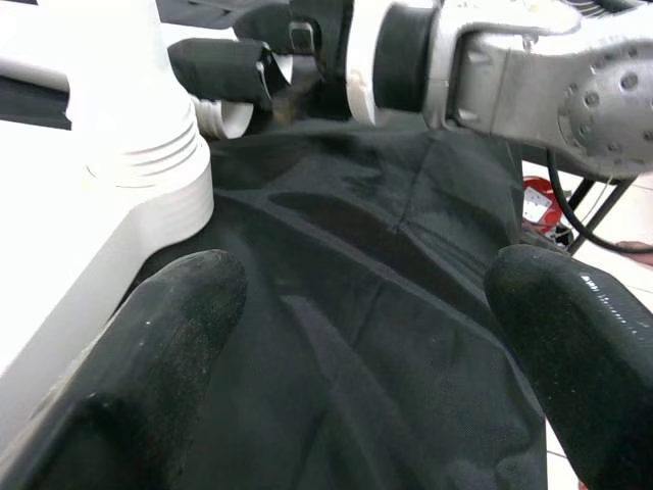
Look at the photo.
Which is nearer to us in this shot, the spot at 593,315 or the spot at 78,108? the spot at 593,315
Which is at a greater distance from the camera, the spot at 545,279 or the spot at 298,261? the spot at 298,261
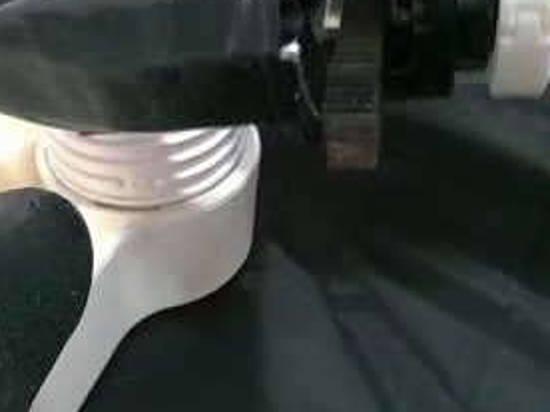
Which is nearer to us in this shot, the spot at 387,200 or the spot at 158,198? the spot at 158,198
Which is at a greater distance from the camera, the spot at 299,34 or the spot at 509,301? the spot at 509,301
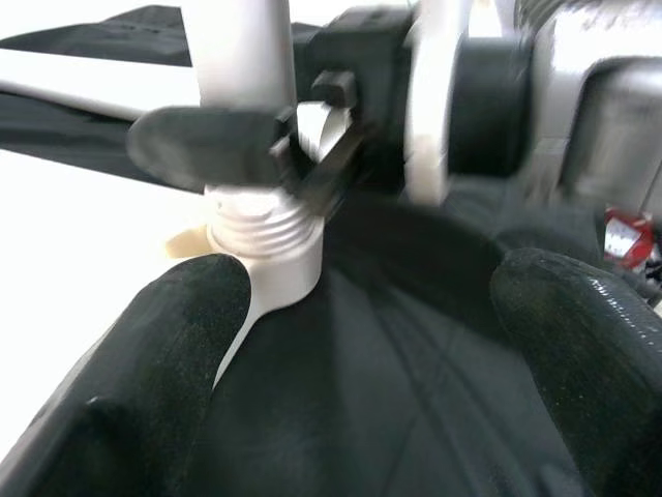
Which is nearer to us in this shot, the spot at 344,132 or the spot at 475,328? the spot at 344,132
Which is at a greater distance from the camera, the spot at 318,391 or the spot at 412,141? the spot at 318,391
